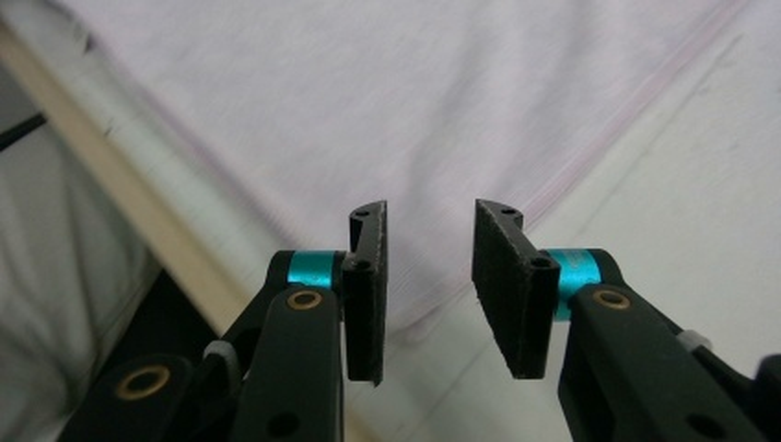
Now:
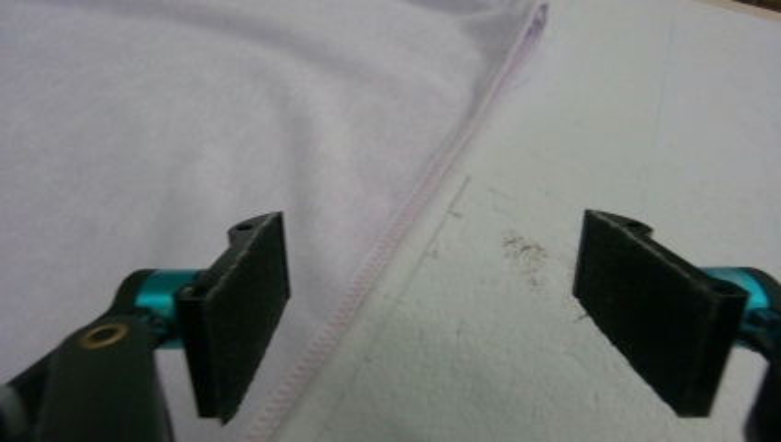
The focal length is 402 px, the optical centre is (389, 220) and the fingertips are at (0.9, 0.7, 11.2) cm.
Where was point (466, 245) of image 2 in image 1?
[739, 86]
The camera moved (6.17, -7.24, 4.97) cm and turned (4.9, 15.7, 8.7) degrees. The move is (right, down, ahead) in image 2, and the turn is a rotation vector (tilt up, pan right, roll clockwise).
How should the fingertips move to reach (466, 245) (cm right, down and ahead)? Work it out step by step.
In image 1: (739, 86)
Lens distortion: small
Corrected for the turn = (739, 86) rotated by (-4.9, -15.7, -8.7) degrees = (558, 107)
Disparity in y = 107 - 245 = -138 px
Pixels from centre = 107 - 220 = -113 px
Depth = (focal length * move down - pixels from centre * move ahead) / disparity = (402 * (-7.24) - (-113) * 4.97) / (-138) = (-2910.48 - (-561.61)) / (-138) = -2348.87 / (-138) = 17.0 cm
Right of the camera = (x - centre x) * depth / focal length = (466 - 389) * 17.0 / 402 = 3.3 cm
Down from the camera = (y - centre y) * depth / focal length = (245 - 220) * 17.0 / 402 = 1.1 cm
Offset = (right, down, depth) - fingertips = (3.3, 1.1, 17.0) - (0.9, 0.7, 11.2) = (2.4, 0.4, 5.8) cm
Would closing now pinch that exact spot? no
